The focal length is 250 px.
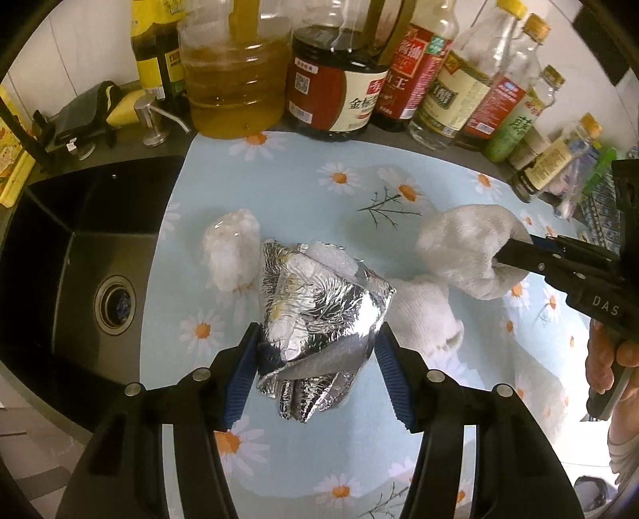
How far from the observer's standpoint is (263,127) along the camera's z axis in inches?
9.31

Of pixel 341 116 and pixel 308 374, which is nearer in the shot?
pixel 308 374

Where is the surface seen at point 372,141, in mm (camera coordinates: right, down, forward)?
(60, -148, 260)

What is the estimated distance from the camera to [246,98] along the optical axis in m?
0.19

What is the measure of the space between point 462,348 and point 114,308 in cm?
53.6

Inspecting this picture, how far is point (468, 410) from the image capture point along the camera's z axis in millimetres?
60

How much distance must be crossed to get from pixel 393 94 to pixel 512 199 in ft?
0.78

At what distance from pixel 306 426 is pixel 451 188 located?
291 mm

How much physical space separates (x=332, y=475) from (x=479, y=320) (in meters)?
0.20

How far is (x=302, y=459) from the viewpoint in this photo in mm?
148

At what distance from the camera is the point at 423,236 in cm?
14.5

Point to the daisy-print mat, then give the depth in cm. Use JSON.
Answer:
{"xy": [303, 191], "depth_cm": 22.1}

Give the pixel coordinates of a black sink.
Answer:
(80, 255)

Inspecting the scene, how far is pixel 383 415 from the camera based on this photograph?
0.17 meters

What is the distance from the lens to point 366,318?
0.10 m

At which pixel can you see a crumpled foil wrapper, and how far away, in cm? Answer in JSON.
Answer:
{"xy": [319, 311], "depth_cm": 10.0}

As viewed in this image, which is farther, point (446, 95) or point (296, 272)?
point (446, 95)

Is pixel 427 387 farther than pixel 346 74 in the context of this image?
No

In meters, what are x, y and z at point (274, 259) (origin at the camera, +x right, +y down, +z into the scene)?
(-0.021, -0.003, 0.112)

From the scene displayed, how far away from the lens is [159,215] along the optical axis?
315 mm

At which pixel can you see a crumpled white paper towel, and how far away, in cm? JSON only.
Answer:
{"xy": [467, 251], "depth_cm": 12.7}
